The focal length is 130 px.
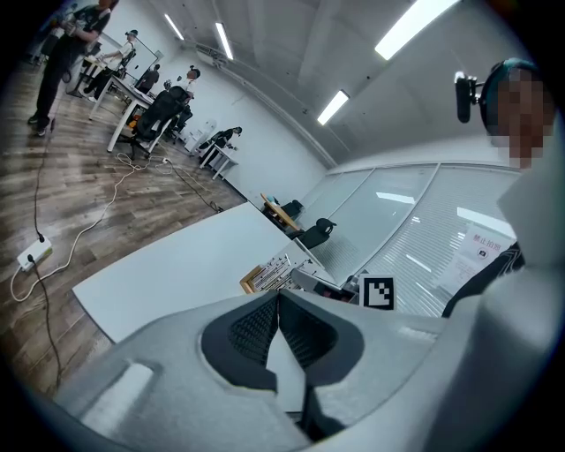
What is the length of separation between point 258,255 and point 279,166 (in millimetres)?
4165

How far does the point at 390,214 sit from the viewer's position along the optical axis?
1117mm

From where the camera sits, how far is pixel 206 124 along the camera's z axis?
3.54 meters

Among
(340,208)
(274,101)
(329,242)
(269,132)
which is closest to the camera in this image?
(329,242)

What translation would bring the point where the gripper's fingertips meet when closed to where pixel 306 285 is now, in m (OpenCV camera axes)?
(0.040, 0.057, 0.116)

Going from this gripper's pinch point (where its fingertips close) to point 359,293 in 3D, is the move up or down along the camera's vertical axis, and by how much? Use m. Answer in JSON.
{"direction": "down", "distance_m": 0.051}

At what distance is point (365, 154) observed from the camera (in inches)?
101.85

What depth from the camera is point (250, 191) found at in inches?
169.96

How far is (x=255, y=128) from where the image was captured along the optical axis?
3.75m

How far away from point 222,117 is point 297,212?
4.01m

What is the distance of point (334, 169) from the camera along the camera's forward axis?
3.75 m

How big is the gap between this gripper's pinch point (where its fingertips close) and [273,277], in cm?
17.6

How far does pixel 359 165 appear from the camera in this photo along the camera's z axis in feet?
7.92

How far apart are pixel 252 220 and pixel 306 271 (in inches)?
20.91

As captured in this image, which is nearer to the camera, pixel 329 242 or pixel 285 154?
pixel 329 242

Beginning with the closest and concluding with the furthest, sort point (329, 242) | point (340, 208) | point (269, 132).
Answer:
point (329, 242) < point (340, 208) < point (269, 132)

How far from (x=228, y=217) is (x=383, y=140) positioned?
355.6cm

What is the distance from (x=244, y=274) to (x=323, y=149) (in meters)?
4.17

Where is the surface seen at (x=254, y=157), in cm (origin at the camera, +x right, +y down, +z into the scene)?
(-82.3, -216.7, 402.2)

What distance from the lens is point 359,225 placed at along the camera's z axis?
1.40 meters

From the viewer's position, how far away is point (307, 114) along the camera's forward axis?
2971 millimetres

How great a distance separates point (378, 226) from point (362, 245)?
0.26 metres

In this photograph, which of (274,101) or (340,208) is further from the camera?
(274,101)

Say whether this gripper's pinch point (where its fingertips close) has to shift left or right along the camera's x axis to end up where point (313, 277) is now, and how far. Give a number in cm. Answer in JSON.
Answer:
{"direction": "right", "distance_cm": 5.2}

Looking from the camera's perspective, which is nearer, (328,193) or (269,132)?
(328,193)

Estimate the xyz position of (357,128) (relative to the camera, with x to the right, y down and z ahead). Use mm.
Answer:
(1964, -2428, 2662)

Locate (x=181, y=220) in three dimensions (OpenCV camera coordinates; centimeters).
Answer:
(-119.9, -5.0, 141.0)
